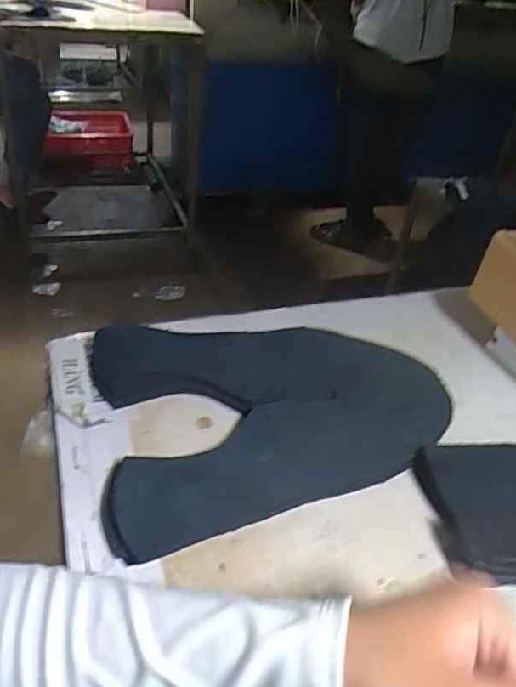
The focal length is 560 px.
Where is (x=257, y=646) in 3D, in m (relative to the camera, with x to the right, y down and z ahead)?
(0.000, 0.128, 0.236)

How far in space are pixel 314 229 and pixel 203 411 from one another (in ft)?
6.653

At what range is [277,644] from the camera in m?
0.233

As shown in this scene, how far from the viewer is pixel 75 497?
1.289ft

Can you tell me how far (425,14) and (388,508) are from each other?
193.5cm

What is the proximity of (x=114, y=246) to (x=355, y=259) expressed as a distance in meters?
1.024

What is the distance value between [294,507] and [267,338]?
177mm

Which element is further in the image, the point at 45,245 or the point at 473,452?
the point at 45,245

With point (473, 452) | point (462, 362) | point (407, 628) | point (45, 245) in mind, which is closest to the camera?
point (407, 628)

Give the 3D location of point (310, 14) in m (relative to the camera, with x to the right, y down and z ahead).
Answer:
(0.170, -1.072, 1.841)

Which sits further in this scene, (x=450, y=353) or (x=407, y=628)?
(x=450, y=353)

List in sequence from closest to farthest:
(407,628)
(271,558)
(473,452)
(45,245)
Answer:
(407,628) → (271,558) → (473,452) → (45,245)

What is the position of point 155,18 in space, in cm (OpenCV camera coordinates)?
(-38.3, -121.9, 209.6)

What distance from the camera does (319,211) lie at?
2.485m

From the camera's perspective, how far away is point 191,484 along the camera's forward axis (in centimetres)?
39.2

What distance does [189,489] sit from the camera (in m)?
0.390

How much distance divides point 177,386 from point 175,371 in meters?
0.014

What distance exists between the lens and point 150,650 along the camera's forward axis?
25.2cm

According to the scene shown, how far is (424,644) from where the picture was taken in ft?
0.732

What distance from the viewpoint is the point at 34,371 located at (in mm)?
1881

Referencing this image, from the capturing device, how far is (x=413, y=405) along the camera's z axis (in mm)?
487

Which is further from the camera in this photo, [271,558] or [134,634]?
[271,558]

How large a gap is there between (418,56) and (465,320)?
5.611 ft
